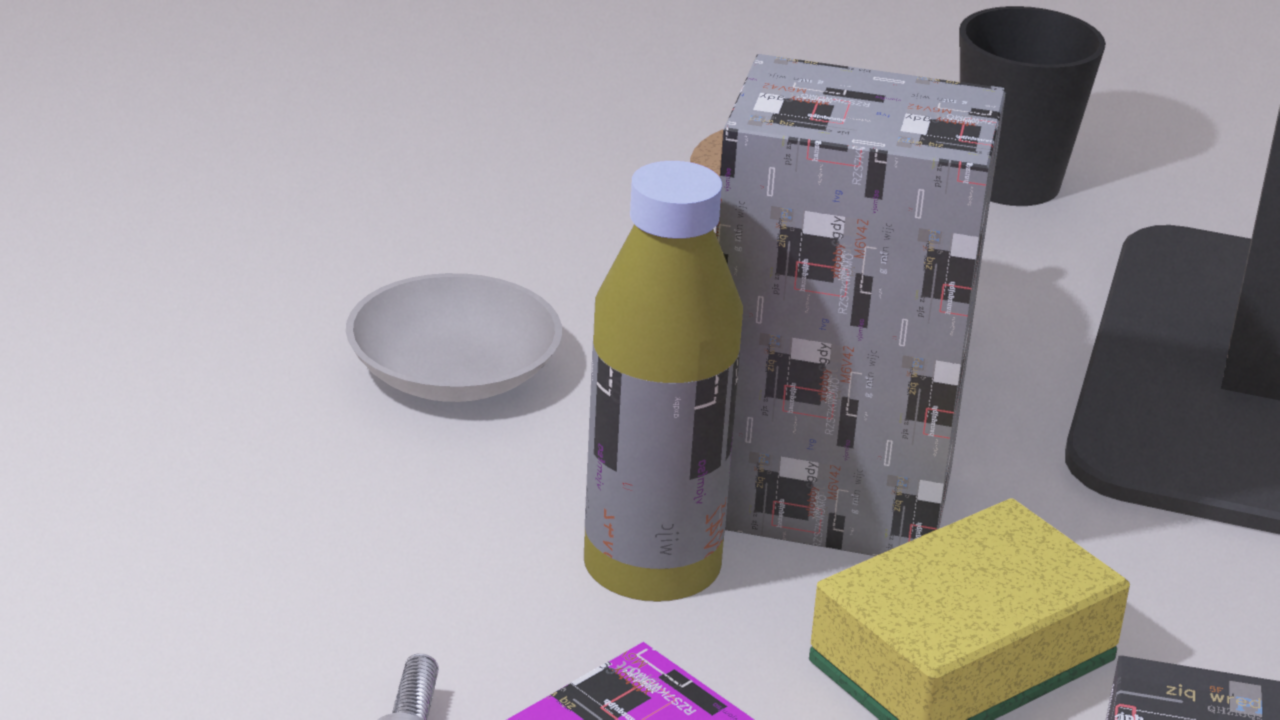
is the bowl @ [453, 335] behind the bottle @ [663, 393] depth-wise
(Y/N)

Y.

If you measured straight from the bottle @ [663, 393] to the bowl @ [453, 335] with a ruler, what would you get? Reply in plain English.

The straight-line distance between the bottle @ [663, 393] and the bowl @ [453, 335] is 20.6 cm.

From the camera, how far is the cup @ [1032, 92]? Reply in plain English.

The camera depth at the cup @ [1032, 92] is 108.4 cm.

Give me the direct distance from the cup @ [1032, 92] to pixel [353, 367]. Reply in plain English.

Pixel [353, 367] lies at a distance from the cup @ [1032, 92] of about 33.8 cm.

What's the distance to the sponge @ [968, 619] from the camera position? Reply in plain English.

From where the picture was taken, the sponge @ [968, 619] is about 79.9 cm away.

